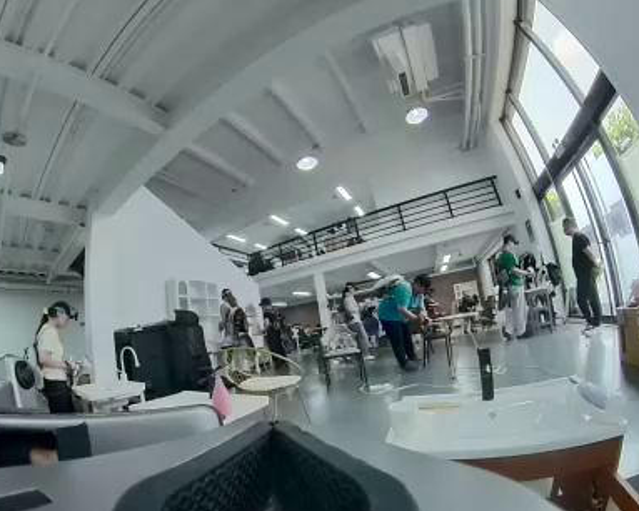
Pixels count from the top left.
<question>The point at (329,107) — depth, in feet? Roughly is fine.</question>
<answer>19 ft.</answer>
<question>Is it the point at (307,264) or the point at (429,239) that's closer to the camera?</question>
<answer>The point at (429,239).</answer>
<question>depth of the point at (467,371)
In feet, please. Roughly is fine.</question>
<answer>8 ft.</answer>
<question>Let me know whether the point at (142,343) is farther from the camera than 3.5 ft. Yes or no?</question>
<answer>Yes.</answer>
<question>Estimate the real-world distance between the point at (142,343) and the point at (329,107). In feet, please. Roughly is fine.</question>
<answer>20 ft.</answer>
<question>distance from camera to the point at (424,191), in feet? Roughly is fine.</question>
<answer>21 ft.</answer>
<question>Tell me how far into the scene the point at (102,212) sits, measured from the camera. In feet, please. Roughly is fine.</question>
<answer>7 ft.</answer>
